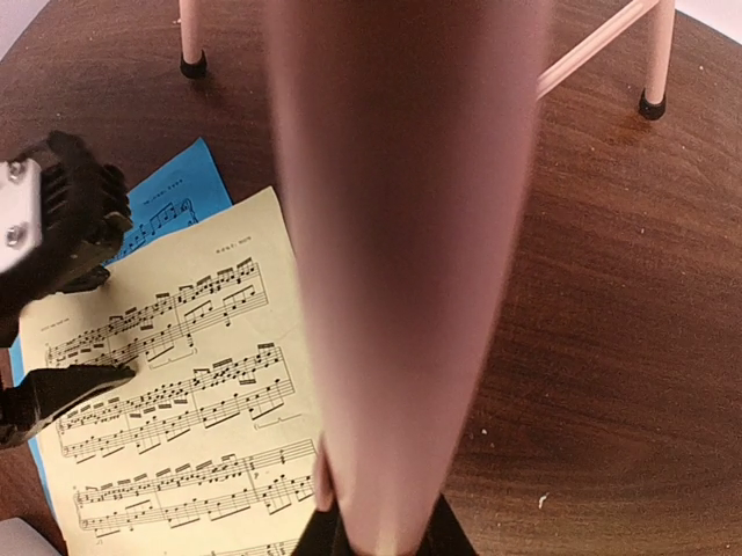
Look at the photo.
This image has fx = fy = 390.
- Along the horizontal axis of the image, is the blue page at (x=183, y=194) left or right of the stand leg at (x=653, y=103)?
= left
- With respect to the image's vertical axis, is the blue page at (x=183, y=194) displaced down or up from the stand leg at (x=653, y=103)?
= down
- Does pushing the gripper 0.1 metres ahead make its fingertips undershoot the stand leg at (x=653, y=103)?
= yes
